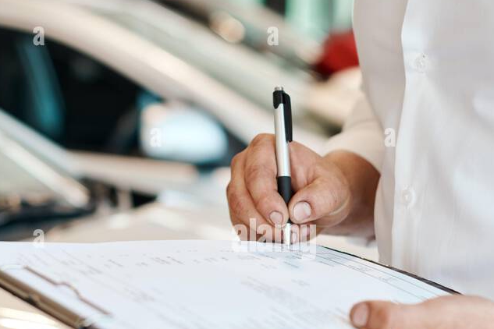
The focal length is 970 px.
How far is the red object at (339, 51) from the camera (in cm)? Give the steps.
Edge pixels: (351, 28), (321, 79)
Actual size ≈ 35.3 cm
Apparent size = √((351 - 321)² + (79 - 28)²) = 59 px
Distance from the camera = focal length · actual size / apparent size = 970 · 35.3 / 59 = 580.4 cm
